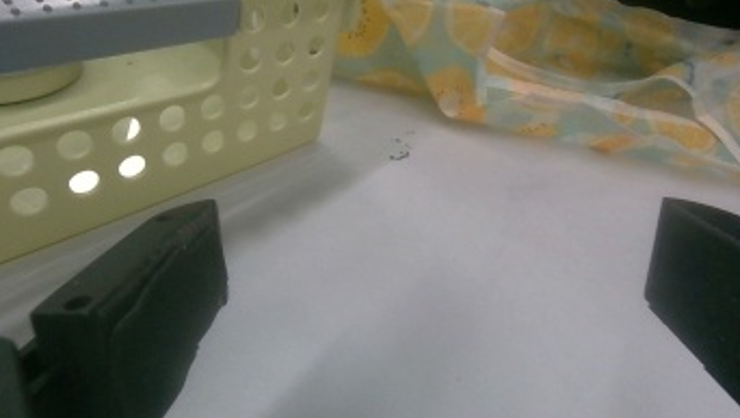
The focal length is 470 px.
the spot at pixel <193, 226> depth from viewpoint (cm) = 8
Euclidean the spot at pixel <693, 96>–the spot at pixel <161, 325> (cm) = 31
the spot at pixel <193, 226> / the spot at pixel <241, 44> distance (cm) = 10
spatial distance the spot at pixel <671, 414> to the spot at pixel <377, 148> (cm) = 16
distance from camera to the spot at pixel <570, 172> (cm) = 25
the spot at pixel <671, 414> distance to camera (cm) = 15
farther item, the spot at pixel <161, 325> vs the spot at pixel <693, 96> = spot at pixel <693, 96>
